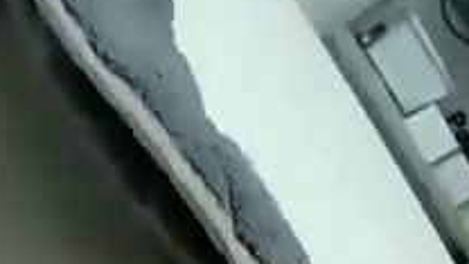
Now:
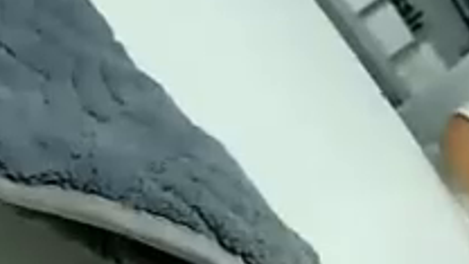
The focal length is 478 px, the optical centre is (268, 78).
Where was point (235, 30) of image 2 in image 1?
out of view
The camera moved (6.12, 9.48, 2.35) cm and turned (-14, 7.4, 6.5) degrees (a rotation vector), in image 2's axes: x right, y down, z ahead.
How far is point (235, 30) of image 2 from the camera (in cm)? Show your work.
Match in image 1: out of view, so can't triangulate
Depth ≈ 38.3 cm
